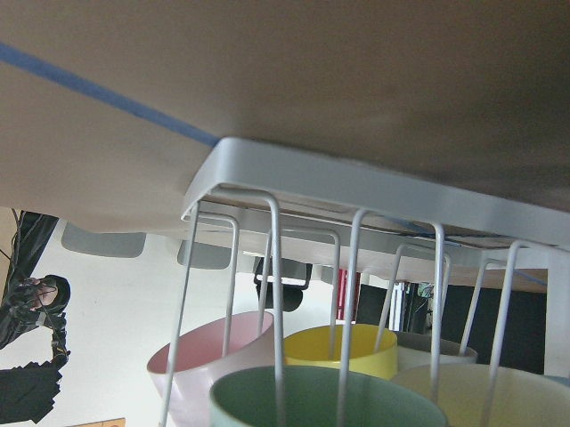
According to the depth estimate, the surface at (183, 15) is 7 cm from the camera.
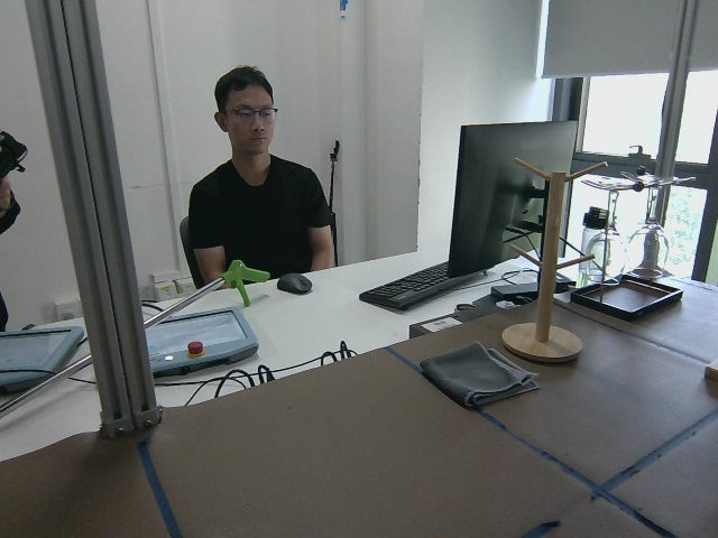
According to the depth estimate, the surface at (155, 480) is 57 cm from the camera.
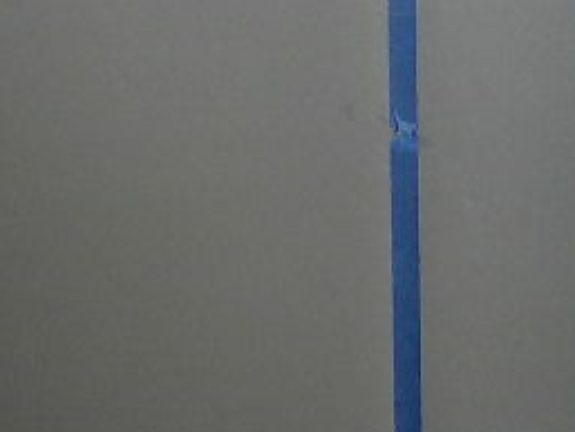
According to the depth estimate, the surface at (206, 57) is 36 cm from the camera.
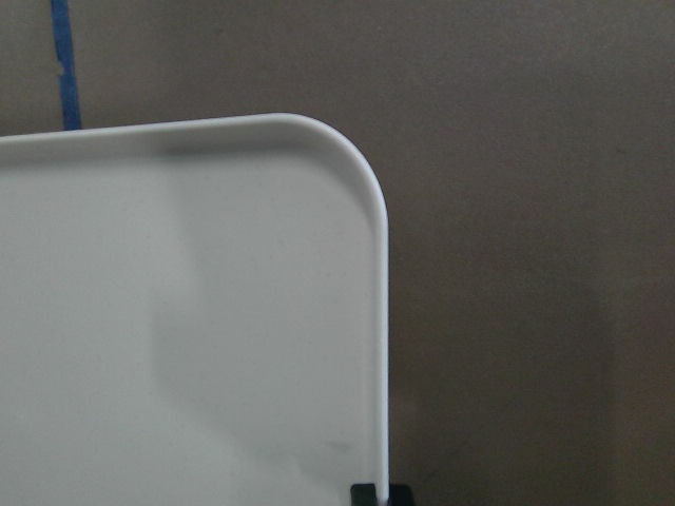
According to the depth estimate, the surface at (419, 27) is 19 cm from the camera.
